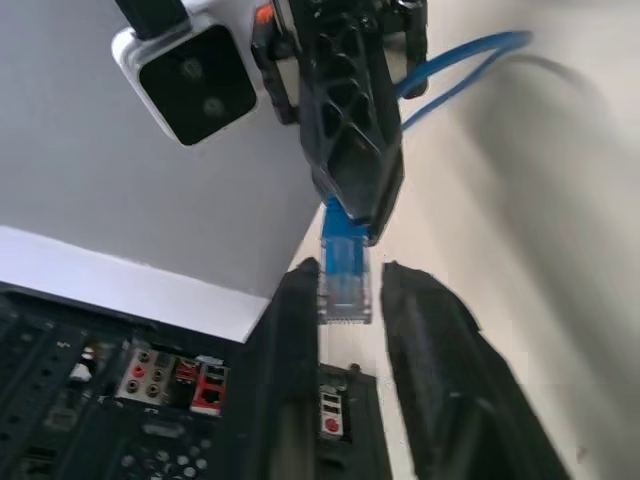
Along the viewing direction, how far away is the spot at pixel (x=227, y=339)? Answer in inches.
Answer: ~11.1 inches
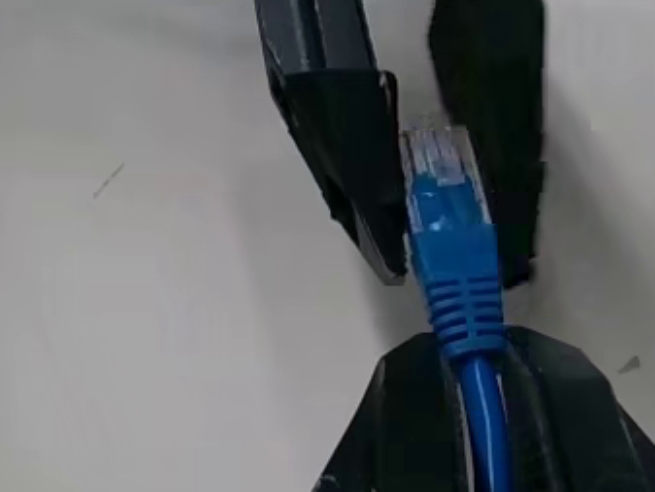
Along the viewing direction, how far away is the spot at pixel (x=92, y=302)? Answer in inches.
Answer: ~7.8 inches
